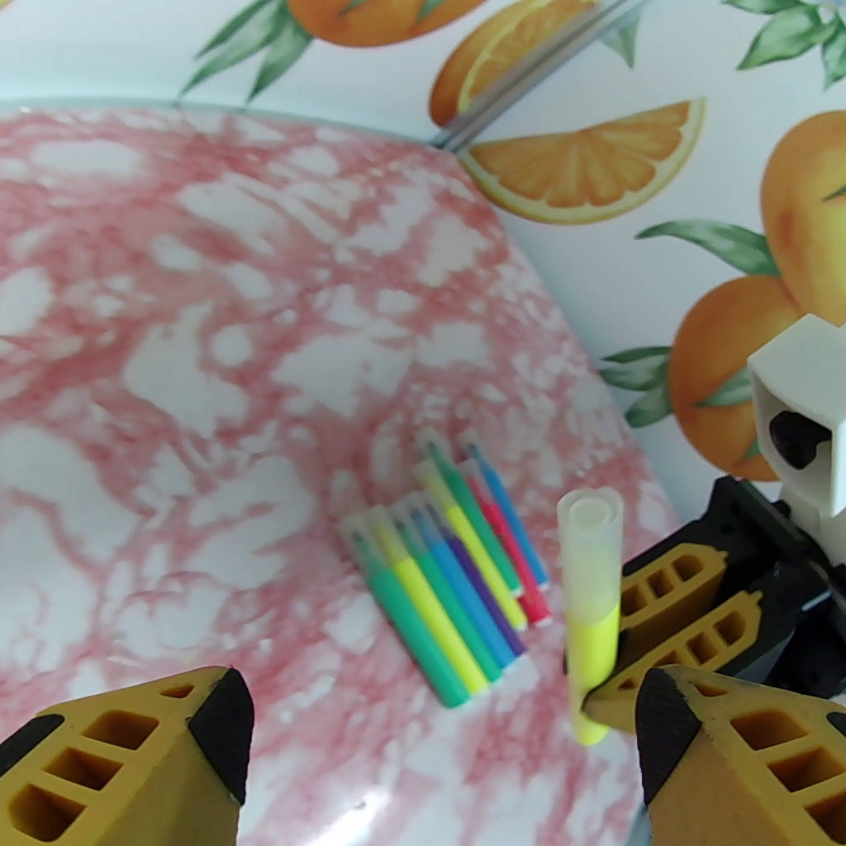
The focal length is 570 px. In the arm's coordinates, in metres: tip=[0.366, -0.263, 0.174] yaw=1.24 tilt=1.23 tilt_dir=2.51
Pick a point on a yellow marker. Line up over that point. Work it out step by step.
Yellow marker: pixel (424, 601)
Spot straight below the gripper: (160, 716)
Gap right in the image ≈ 0.138 m
Gap up in the image ≈ 0.088 m
Image right, in the arm's axes = (cos(yaw), sin(yaw)) = (cos(1.24), sin(1.24)) = (0.325, 0.946)
Image up, in the arm's axes = (-sin(yaw), cos(yaw)) = (-0.946, 0.325)
Move = gap right * image right + gap up * image up = 0.138 * (0.325, 0.946) + 0.088 * (-0.946, 0.325) = (-0.038, 0.159) m
Target = tip + move = (0.366, -0.263) + (-0.038, 0.159) = (0.328, -0.104) m
Length of the move = sqrt((-0.038)^2 + 0.159^2) = 0.163 m
Already lined up (within 0.02 m)? 0.163 >= 0.02, so no
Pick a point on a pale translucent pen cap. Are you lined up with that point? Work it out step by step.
Pale translucent pen cap: pixel (589, 515)
Spot straight below the gripper: (160, 716)
Gap right in the image ≈ 0.034 m
Gap up in the image ≈ 0.037 m
Image right, in the arm's axes = (cos(yaw), sin(yaw)) = (cos(1.24), sin(1.24)) = (0.325, 0.946)
Image up, in the arm's axes = (-sin(yaw), cos(yaw)) = (-0.946, 0.325)
Move = gap right * image right + gap up * image up = 0.034 * (0.325, 0.946) + 0.037 * (-0.946, 0.325) = (-0.024, 0.044) m
Target = tip + move = (0.366, -0.263) + (-0.024, 0.044) = (0.342, -0.219) m
Length of the move = sqrt((-0.024)^2 + 0.044^2) = 0.050 m
Lined up (within 0.02 m)? 0.050 >= 0.02, so no
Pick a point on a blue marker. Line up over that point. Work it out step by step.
Blue marker: pixel (472, 444)
Spot straight below the gripper: (160, 716)
Gap right in the image ≈ 0.193 m
Gap up in the image ≈ 0.225 m
Image right, in the arm's axes = (cos(yaw), sin(yaw)) = (cos(1.24), sin(1.24)) = (0.325, 0.946)
Image up, in the arm's axes = (-sin(yaw), cos(yaw)) = (-0.946, 0.325)
Move = gap right * image right + gap up * image up = 0.193 * (0.325, 0.946) + 0.225 * (-0.946, 0.325) = (-0.150, 0.256) m
Target = tip + move = (0.366, -0.263) + (-0.150, 0.256) = (0.216, -0.007) m
Length of the move = sqrt((-0.150)^2 + 0.256^2) = 0.297 m
Already lined up (within 0.02 m)? 0.297 >= 0.02, so no
